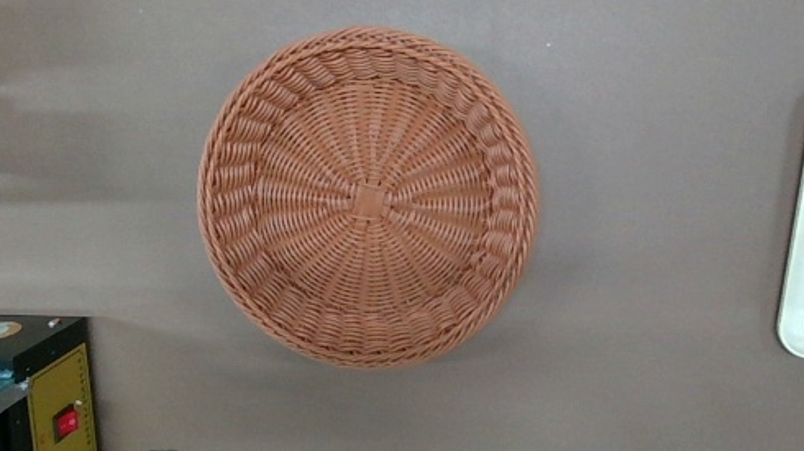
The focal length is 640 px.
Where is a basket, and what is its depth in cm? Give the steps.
Position in the image: (366, 197)
Edges: (199, 197), (537, 197)
Apparent size = 537 − 199 = 338 px
Physical size ≈ 28.9 cm
Depth = focal length × physical size / apparent size = 640 × 28.9 / 338 = 54.7 cm
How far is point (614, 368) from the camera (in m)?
0.63
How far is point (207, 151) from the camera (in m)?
0.54
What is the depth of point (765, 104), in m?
0.57
